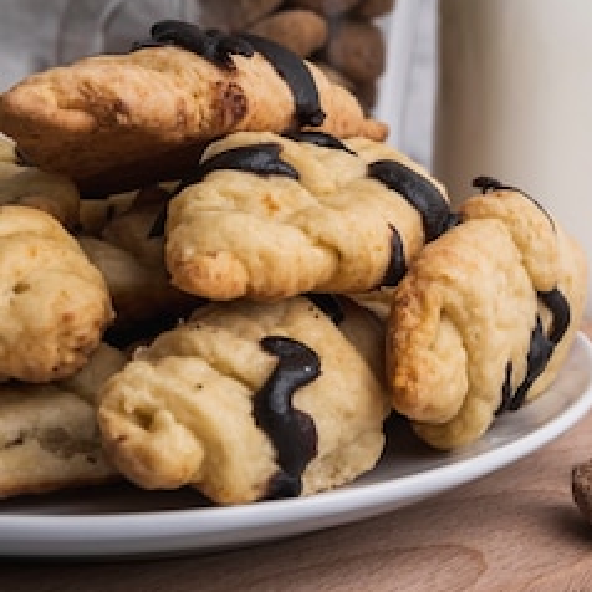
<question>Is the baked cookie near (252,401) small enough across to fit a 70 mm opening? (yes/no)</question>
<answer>Yes.</answer>
